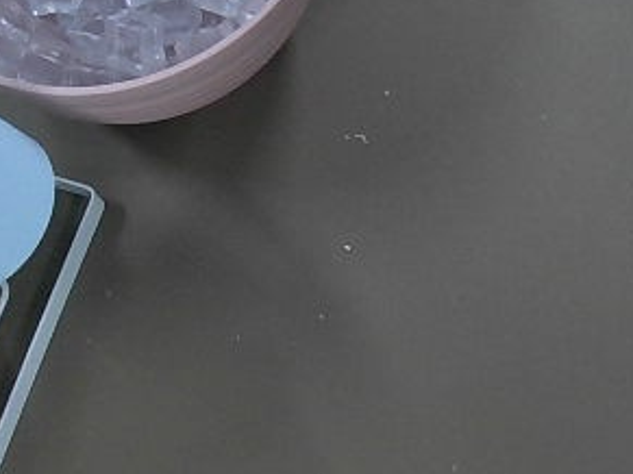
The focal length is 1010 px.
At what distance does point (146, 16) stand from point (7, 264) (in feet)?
0.451

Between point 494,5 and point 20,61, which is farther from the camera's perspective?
point 494,5

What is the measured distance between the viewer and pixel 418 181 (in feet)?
1.558

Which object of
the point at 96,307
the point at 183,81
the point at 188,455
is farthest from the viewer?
the point at 96,307

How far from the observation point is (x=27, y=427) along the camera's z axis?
46.0 centimetres

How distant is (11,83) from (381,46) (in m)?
0.182

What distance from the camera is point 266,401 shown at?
44.9 centimetres

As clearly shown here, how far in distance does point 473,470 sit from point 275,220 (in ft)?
0.481

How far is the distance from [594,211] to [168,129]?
20.7 centimetres

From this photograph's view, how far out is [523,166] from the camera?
471 mm

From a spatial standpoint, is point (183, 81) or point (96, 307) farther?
point (96, 307)

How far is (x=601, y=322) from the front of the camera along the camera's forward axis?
1.446 feet

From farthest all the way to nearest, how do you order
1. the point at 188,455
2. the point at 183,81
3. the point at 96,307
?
the point at 96,307 > the point at 188,455 > the point at 183,81

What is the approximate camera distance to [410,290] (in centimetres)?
45.7

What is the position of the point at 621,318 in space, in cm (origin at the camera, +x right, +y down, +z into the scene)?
(13.2, 3.6, 44.0)

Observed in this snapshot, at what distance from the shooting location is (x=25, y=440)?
458mm

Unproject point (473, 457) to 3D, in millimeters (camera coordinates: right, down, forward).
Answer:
(67, 94, 428)

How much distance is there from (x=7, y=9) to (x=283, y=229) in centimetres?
15.9

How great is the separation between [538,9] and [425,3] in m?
0.055

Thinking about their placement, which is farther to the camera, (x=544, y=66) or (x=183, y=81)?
(x=544, y=66)

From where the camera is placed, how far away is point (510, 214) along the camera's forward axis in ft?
1.520

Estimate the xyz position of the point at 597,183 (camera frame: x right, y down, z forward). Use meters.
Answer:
(0.127, -0.024, 0.463)

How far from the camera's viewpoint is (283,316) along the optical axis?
461 millimetres
